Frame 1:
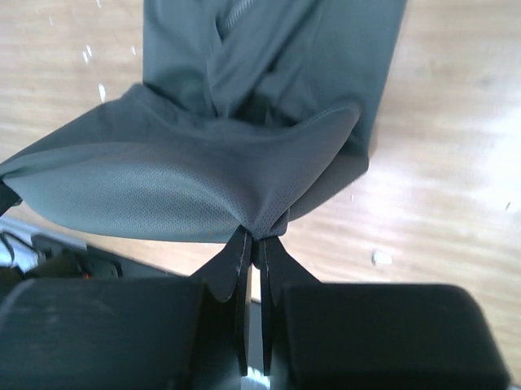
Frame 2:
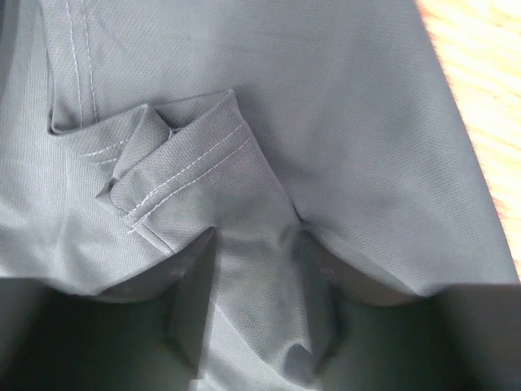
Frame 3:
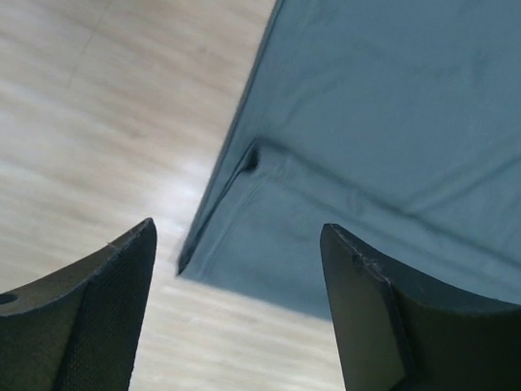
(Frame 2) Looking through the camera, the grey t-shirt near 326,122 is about 13.6 centimeters away.
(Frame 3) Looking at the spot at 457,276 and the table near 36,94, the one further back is the spot at 457,276.
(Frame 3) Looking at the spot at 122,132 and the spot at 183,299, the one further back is the spot at 183,299.
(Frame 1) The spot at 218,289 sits 7.4 centimeters from the camera.
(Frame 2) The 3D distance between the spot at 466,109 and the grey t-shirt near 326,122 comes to 5.5 centimeters.
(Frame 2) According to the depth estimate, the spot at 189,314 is 8.6 centimeters from the camera.
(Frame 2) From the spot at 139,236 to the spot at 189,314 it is 10.0 centimeters.
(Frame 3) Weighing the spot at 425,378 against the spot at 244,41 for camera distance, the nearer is the spot at 425,378.
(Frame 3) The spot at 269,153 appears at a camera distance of 26.0 centimeters.
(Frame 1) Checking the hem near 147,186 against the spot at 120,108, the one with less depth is the hem near 147,186.
